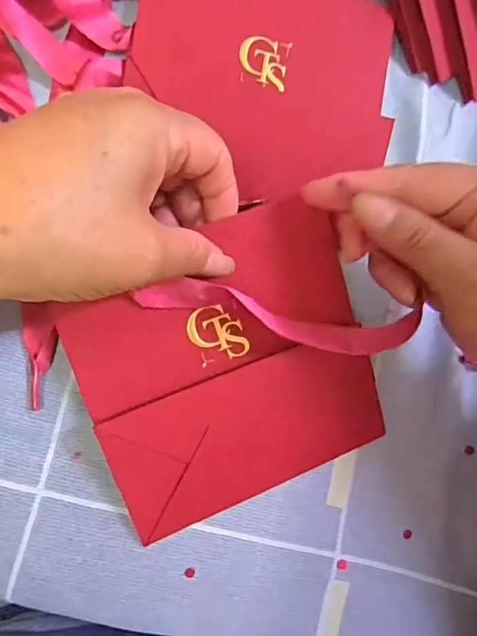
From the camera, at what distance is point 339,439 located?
0.243 metres

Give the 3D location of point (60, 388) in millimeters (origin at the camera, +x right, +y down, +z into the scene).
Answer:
(-86, 34, 219)

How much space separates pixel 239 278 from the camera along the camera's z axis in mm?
220

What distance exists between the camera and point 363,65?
0.814ft

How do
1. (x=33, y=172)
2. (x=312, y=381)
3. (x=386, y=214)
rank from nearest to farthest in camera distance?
(x=33, y=172) < (x=386, y=214) < (x=312, y=381)

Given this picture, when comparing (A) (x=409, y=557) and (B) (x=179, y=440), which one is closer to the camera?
(B) (x=179, y=440)

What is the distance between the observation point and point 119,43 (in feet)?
0.762

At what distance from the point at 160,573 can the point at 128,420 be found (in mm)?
82

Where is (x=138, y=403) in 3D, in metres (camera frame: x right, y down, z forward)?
(-0.047, 0.040, 0.212)

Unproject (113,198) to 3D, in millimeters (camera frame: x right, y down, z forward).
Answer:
(-39, -38, 142)

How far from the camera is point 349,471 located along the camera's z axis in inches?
9.77

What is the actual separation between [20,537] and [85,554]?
3.1 cm

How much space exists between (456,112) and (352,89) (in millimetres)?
77

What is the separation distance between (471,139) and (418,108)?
0.039 meters

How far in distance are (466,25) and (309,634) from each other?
1.143 feet

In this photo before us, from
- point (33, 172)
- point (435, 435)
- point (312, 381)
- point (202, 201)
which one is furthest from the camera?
point (435, 435)

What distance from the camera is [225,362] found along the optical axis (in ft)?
0.734

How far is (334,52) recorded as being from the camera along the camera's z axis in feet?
0.813

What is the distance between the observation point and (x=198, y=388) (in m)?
0.220

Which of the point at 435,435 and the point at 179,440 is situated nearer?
the point at 179,440

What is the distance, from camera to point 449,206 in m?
0.177

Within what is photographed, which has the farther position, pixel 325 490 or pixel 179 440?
pixel 325 490

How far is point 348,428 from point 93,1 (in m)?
0.253
